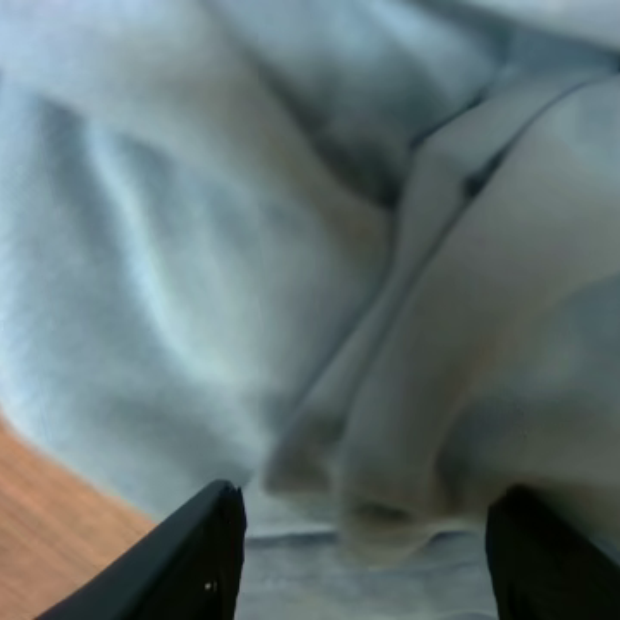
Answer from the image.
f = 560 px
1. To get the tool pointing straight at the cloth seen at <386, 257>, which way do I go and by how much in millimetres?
Jog 4mm to the right and 38mm up.
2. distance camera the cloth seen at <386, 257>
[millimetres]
Somewhere near 98mm.
